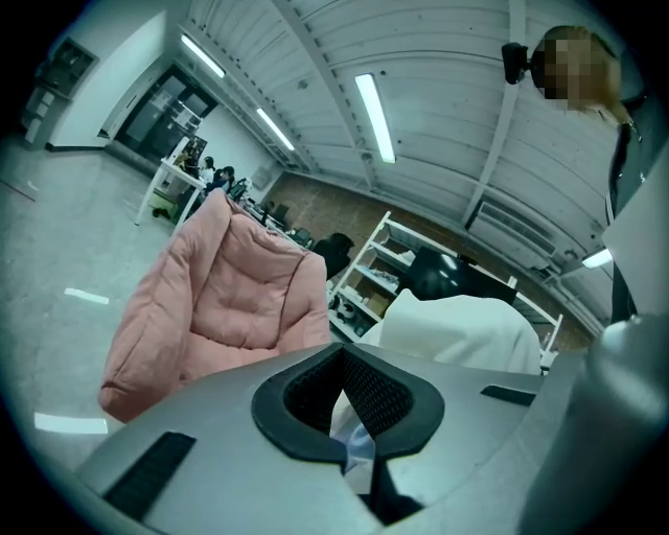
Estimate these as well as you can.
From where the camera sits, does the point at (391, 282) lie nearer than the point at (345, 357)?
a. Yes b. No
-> b. No
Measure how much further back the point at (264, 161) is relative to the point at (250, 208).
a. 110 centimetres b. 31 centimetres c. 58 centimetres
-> c. 58 centimetres
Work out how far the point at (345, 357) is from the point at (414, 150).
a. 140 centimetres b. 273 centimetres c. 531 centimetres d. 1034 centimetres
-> b. 273 centimetres
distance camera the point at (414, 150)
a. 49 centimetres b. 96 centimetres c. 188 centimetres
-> c. 188 centimetres
